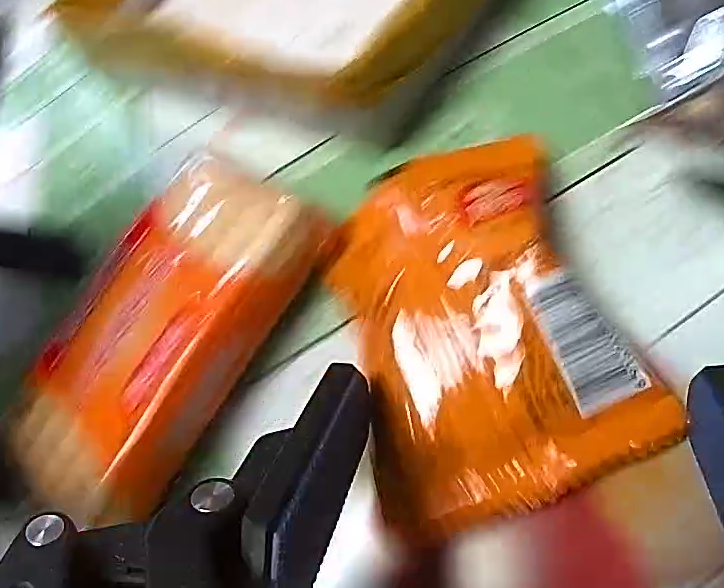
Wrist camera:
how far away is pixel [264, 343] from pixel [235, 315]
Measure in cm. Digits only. 1.9
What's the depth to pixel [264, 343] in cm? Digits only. 16.5
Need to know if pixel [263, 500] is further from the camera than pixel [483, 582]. No.
